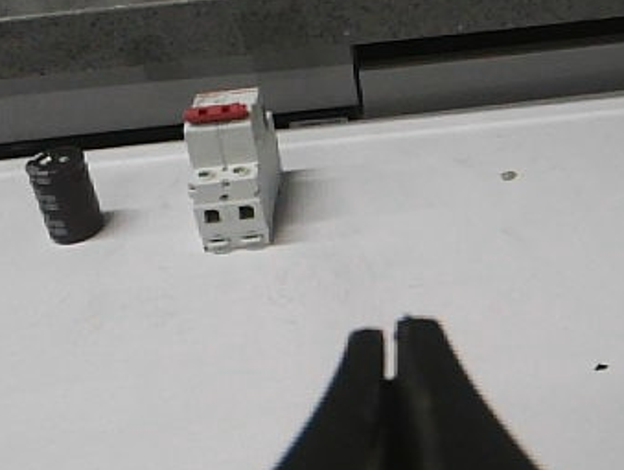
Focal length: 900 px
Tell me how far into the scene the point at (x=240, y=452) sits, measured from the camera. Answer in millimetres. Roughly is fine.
365 mm
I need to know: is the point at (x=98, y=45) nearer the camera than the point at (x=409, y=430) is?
nope
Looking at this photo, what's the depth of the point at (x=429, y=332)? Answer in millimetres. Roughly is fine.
109 mm
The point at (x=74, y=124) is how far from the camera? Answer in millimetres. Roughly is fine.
606 mm
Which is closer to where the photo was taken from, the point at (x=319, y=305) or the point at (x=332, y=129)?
the point at (x=319, y=305)
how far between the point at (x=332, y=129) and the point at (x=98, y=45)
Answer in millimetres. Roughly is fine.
153 mm
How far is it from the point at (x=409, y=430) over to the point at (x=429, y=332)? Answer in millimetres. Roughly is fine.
21 mm
